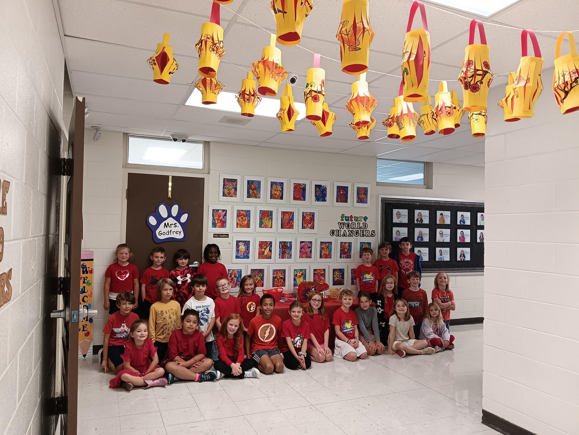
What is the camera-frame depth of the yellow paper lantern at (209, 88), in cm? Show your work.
Opposite edges: (194, 85), (224, 85)
Actual size parallel to the image plane: about 12.6 cm
Size in the image = 224 - 194 = 30 px
Focal length: about 430 px
Distance = focal length * actual size / size in the image = 430 * 12.6 / 30 = 180.6 cm
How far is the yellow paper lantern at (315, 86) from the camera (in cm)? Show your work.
Opposite edges: (315, 53), (315, 120)
Actual size parallel to the image plane: about 27.3 cm
Size in the image = 120 - 53 = 67 px
Distance = focal length * actual size / size in the image = 430 * 27.3 / 67 = 175.2 cm
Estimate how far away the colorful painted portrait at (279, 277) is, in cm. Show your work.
Opposite edges: (278, 268), (278, 287)
Actual size parallel to the image plane: about 26.1 cm
Size in the image = 287 - 268 = 19 px
Distance = focal length * actual size / size in the image = 430 * 26.1 / 19 = 590.7 cm
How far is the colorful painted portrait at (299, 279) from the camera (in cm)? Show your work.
Opposite edges: (297, 268), (297, 287)
Actual size parallel to the image plane: about 26.1 cm
Size in the image = 287 - 268 = 19 px
Distance = focal length * actual size / size in the image = 430 * 26.1 / 19 = 590.7 cm
